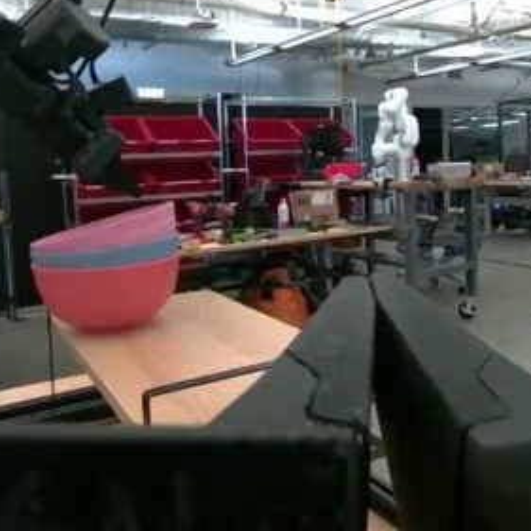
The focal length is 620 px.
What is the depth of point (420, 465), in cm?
7.4
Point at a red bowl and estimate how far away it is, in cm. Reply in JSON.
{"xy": [102, 301], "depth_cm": 58.9}
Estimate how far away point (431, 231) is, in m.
4.173
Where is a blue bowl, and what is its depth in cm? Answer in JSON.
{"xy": [127, 256], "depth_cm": 58.6}
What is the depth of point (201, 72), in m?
5.284
